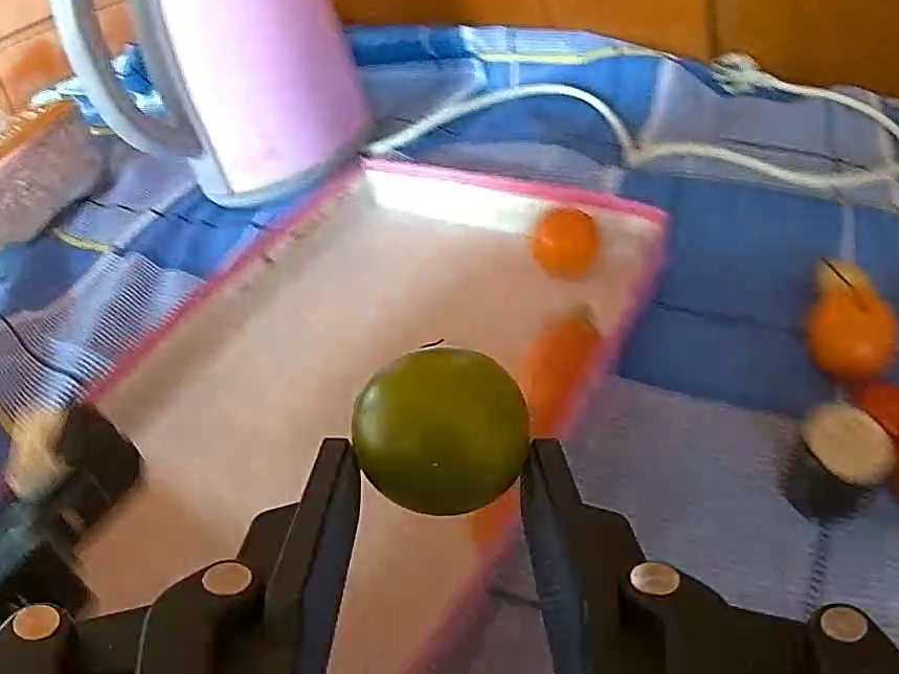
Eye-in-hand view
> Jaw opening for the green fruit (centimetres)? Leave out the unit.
3.2
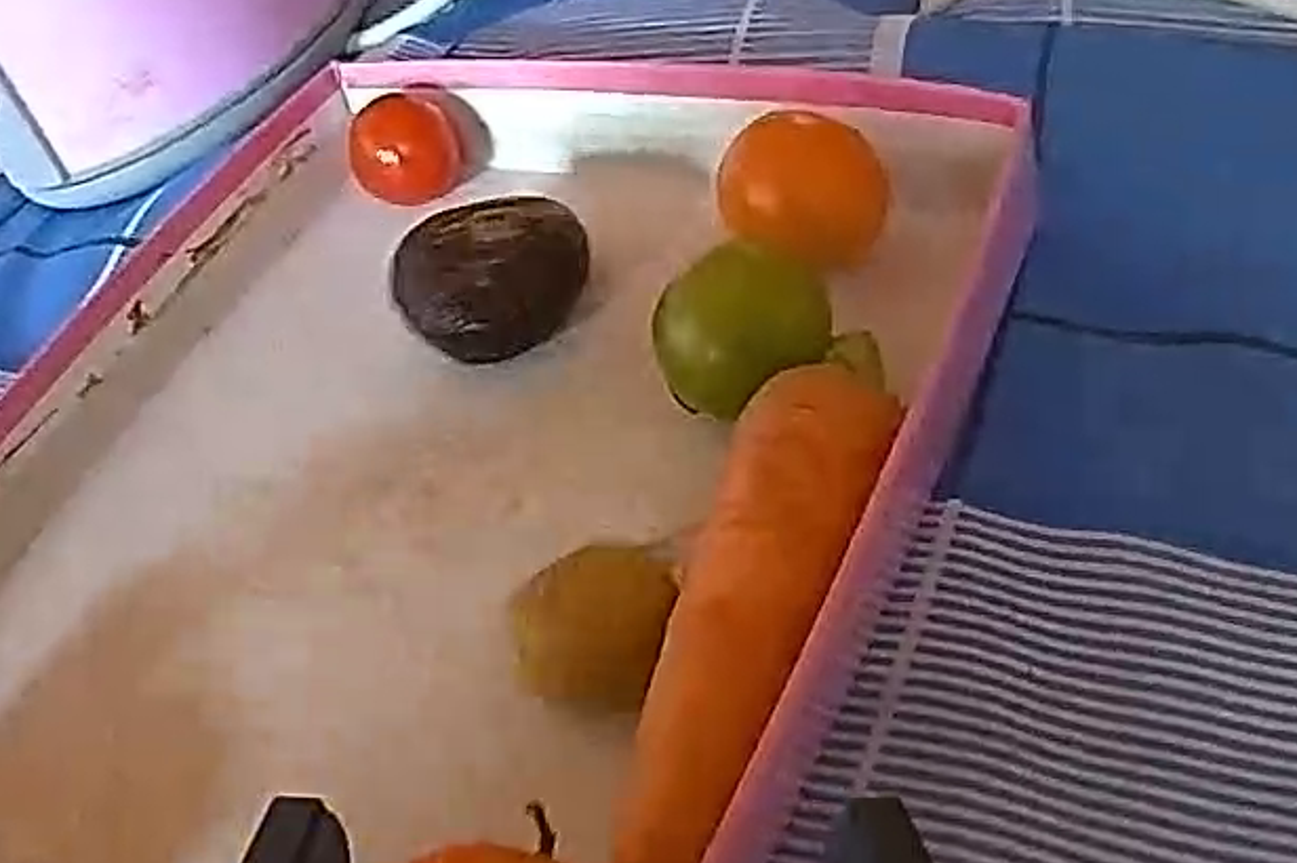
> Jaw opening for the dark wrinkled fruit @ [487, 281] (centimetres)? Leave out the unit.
4.2
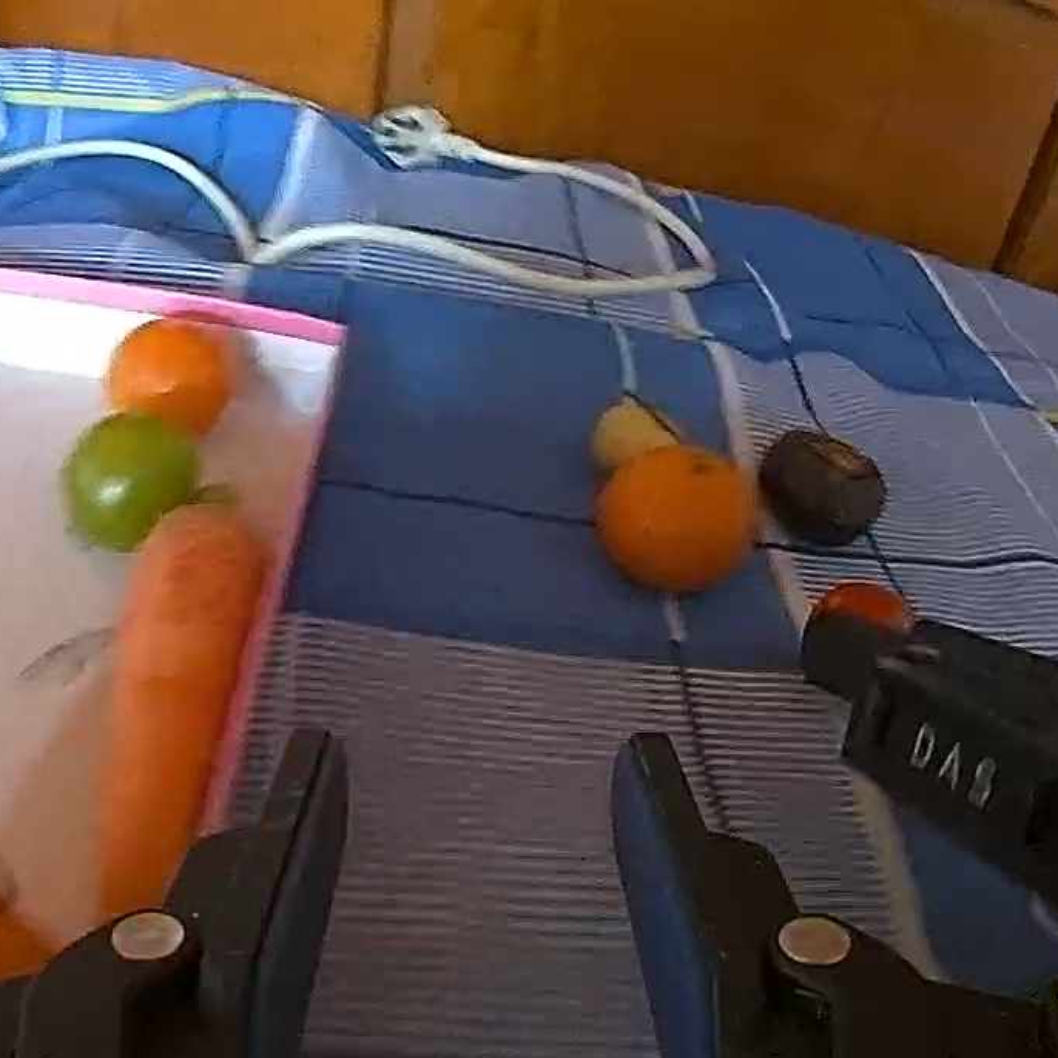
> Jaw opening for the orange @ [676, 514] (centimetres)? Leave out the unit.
4.1
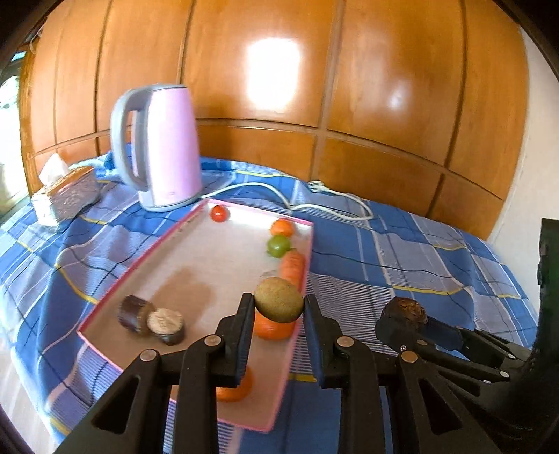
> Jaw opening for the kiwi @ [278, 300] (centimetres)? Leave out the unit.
2.8
